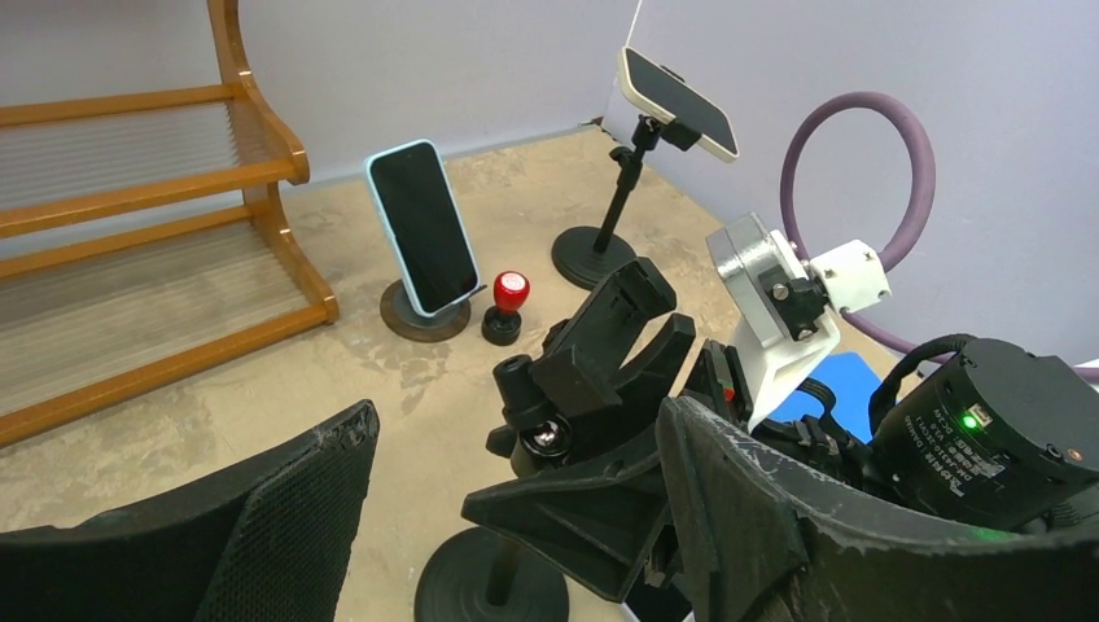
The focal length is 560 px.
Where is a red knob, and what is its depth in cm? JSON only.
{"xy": [513, 285], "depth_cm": 53.7}
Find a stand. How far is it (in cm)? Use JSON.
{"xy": [421, 329], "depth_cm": 56.0}
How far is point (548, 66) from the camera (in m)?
0.850
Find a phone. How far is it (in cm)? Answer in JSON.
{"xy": [406, 175], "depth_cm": 48.2}
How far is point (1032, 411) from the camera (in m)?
0.178
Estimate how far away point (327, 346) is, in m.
0.526
